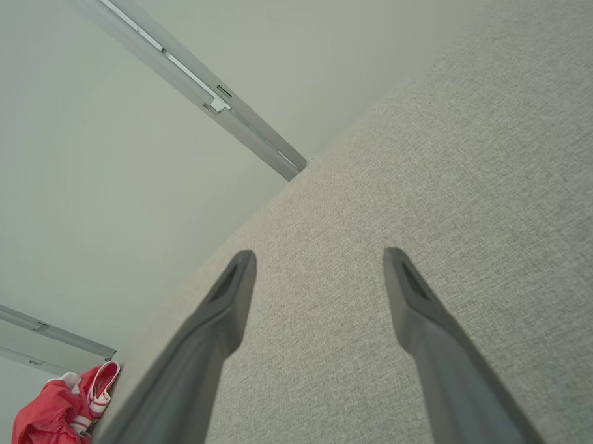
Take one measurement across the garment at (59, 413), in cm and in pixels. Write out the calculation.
Real size ~ 9.4 cm
Endpoints: (32, 401), (92, 428)
Size in pixels = sqrt((92 - 32)**2 + (428 - 401)**2) = 66 px
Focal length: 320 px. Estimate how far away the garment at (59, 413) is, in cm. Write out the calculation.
Depth = focal length * real size / size in pixels = 320 * 9.4 / 66 = 45.6 cm
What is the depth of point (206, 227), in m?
0.897
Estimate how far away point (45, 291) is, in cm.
100.3
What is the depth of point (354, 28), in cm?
63.2
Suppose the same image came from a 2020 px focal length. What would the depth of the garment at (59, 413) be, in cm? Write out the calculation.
Depth = focal length * real size / size in pixels = 2020 * 9.4 / 66 = 287.7 cm
